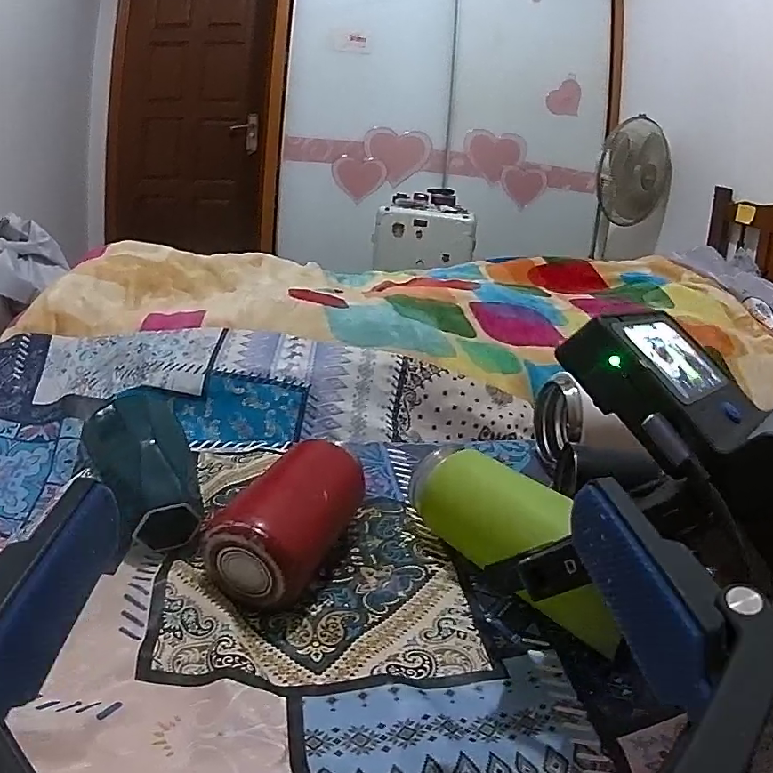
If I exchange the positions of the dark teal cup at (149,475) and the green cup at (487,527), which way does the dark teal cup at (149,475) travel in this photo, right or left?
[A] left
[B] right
[B]
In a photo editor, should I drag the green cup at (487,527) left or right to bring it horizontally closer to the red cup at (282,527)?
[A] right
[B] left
[B]
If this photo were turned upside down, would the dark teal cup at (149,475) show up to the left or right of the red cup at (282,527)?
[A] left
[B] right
[B]
